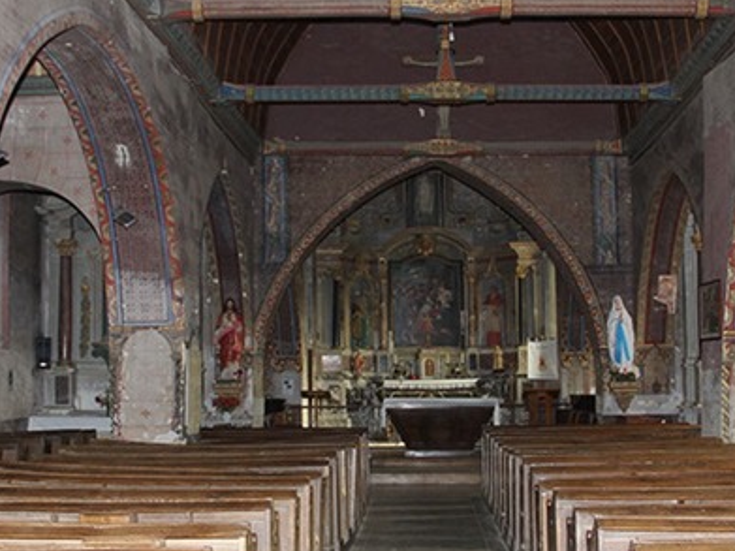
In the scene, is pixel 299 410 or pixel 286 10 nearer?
pixel 286 10

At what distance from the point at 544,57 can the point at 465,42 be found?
4.17 feet

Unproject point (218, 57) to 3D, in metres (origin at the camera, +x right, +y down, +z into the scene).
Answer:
(-1.82, -2.68, 13.32)

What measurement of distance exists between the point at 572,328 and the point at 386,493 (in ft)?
32.6

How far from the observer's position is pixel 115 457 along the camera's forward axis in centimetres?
832

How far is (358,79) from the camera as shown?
1701cm

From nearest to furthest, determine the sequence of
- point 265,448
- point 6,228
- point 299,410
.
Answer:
1. point 265,448
2. point 6,228
3. point 299,410

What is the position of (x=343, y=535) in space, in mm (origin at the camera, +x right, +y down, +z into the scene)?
(-194, 2079, 8527)

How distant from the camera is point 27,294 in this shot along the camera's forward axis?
16.7m

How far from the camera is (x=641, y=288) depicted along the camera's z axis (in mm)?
15944

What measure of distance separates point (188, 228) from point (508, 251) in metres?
11.8

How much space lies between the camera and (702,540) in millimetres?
3941

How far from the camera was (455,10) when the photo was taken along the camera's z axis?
378 inches

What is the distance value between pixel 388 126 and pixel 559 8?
7446 mm

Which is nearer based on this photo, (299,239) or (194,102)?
(194,102)

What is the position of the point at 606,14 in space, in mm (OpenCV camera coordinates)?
(2276, -2490, 10087)

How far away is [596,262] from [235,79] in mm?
6199

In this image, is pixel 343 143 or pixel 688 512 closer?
pixel 688 512

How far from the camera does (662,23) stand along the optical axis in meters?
13.2

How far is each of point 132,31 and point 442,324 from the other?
14.6 meters

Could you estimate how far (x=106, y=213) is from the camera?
11.3m

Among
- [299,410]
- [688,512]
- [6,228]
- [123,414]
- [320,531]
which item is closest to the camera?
[688,512]

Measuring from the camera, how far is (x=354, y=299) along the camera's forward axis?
23.6 metres
